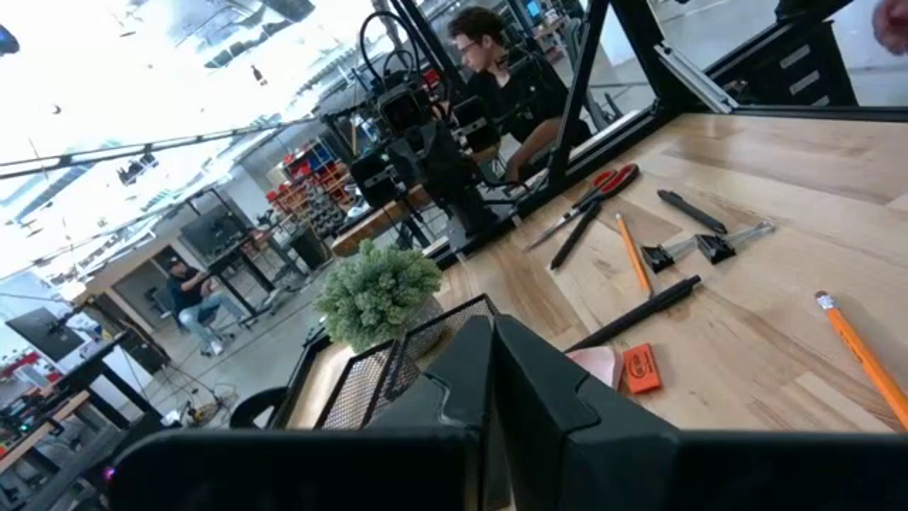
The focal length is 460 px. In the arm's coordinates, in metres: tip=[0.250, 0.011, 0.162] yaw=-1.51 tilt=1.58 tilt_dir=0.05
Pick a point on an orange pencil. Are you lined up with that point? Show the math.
Orange pencil: at (884, 382)
Going straight down, the gripper lands: below the image
Gap right in the image ≈ 0.121 m
Gap up in the image ≈ 0.094 m
Image right, in the arm's axes = (cos(yaw), sin(yaw)) = (cos(-1.51), sin(-1.51)) = (0.061, -0.998)
Image up, in the arm's axes = (-sin(yaw), cos(yaw)) = (0.998, 0.061)
Move = gap right × image right + gap up × image up = 0.121 × (0.061, -0.998) + 0.094 × (0.998, 0.061) = (0.101, -0.115) m
New position = tip + move = (0.250, 0.011) + (0.101, -0.115) = (0.351, -0.104) m
Length of the move = √(0.101² + (-0.115)²) = 0.153 m
Lined up (within 0.02 m)? 0.153 ≥ 0.02, so no
